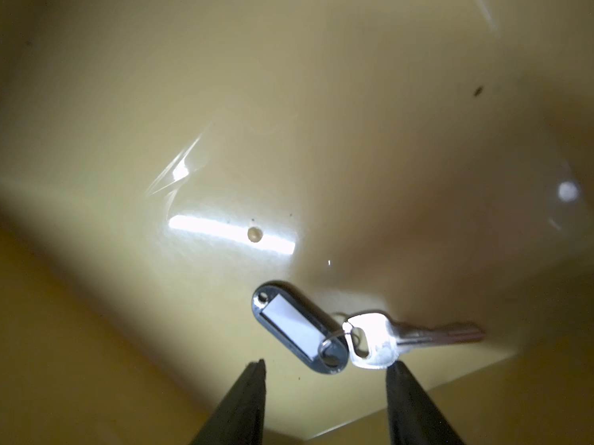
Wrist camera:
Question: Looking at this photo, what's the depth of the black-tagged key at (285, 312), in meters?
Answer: Relative to the camera, the black-tagged key at (285, 312) sits at a depth of 0.114 m.

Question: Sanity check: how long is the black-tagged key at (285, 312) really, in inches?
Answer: At full length, the black-tagged key at (285, 312) measures close to 2.0 in.

